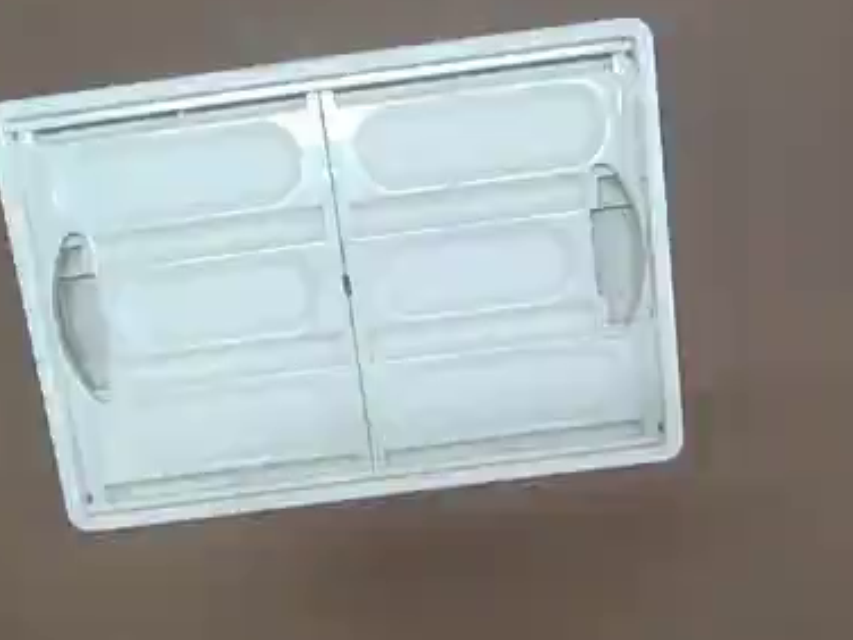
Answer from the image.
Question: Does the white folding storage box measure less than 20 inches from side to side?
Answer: yes

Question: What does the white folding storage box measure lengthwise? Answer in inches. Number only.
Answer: 16.4

